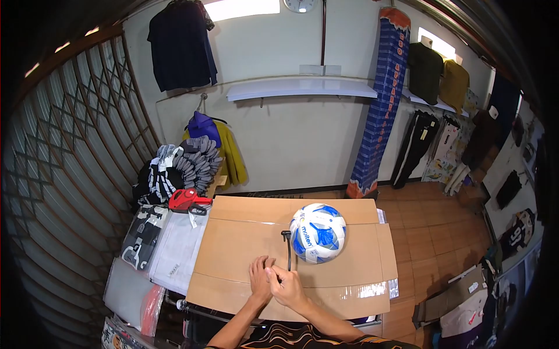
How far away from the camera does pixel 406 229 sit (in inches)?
60.52

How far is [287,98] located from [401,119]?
4.094ft

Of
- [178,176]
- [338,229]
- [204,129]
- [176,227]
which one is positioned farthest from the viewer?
[204,129]

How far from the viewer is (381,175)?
6.018ft

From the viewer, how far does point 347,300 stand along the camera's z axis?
0.471m

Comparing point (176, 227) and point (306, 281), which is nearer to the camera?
point (306, 281)

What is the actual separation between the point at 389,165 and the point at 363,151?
1.958 ft

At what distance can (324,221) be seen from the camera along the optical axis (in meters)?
0.535

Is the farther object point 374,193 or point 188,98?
point 374,193

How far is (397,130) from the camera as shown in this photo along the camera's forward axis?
5.044ft

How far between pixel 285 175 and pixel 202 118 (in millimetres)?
1069

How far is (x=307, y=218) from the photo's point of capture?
553mm

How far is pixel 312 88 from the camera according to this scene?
1374mm

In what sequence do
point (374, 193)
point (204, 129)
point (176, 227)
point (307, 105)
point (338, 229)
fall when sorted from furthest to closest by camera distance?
point (374, 193), point (307, 105), point (204, 129), point (176, 227), point (338, 229)

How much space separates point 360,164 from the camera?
5.011 ft

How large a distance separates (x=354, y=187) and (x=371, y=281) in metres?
1.227

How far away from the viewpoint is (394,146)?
5.294 ft

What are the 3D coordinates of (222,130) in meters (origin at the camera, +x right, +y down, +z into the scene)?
(-0.436, -0.390, 1.366)

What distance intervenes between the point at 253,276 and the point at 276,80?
1.408 metres

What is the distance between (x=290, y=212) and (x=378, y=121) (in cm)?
113.5

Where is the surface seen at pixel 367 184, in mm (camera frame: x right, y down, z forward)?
(940, 53, 1681)

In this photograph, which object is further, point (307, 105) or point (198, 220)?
point (307, 105)

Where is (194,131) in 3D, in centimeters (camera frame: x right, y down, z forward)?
(-65.0, -38.2, 129.0)
